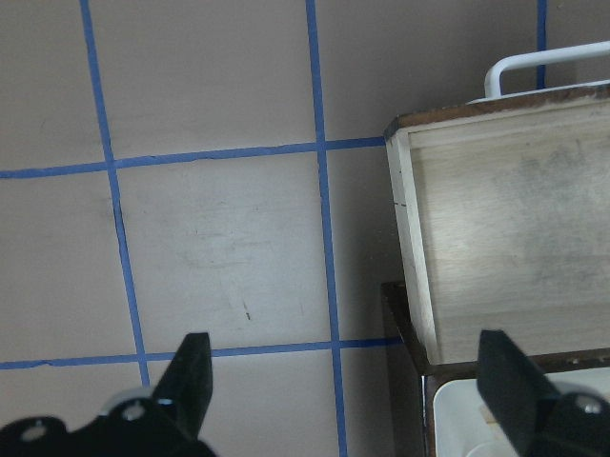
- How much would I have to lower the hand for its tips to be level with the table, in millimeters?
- about 352 millimeters
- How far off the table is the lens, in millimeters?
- about 502 millimeters
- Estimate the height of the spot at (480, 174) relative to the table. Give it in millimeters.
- about 114 millimeters
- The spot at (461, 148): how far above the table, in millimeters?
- about 112 millimeters
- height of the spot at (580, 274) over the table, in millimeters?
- about 125 millimeters
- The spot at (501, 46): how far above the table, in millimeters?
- about 0 millimeters
